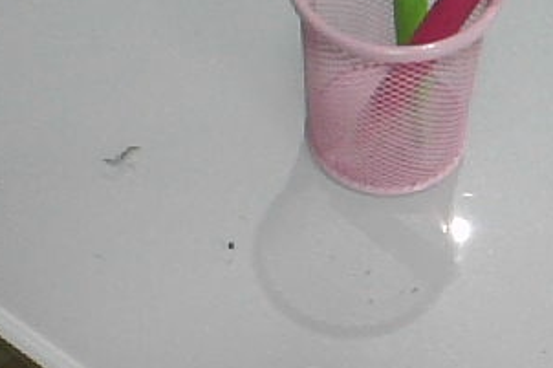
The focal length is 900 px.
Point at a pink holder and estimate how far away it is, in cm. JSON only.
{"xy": [387, 103], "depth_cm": 37.9}
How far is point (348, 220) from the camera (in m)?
0.43
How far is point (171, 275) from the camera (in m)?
0.41
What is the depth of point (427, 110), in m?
0.39
